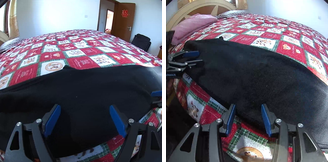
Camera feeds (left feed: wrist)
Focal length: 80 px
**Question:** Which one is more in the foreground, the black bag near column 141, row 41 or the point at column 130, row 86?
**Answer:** The point at column 130, row 86, by the look of it.

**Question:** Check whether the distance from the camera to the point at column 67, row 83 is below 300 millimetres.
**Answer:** Yes

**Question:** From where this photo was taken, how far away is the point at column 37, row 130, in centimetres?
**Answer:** It's roughly 5.0 centimetres from the lens.

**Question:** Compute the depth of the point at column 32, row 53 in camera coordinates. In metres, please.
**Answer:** Its depth is about 0.316 metres.

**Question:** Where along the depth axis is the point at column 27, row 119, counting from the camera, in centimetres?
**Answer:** Looks like 8.7 centimetres.

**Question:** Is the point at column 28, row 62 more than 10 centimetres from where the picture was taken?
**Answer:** Yes

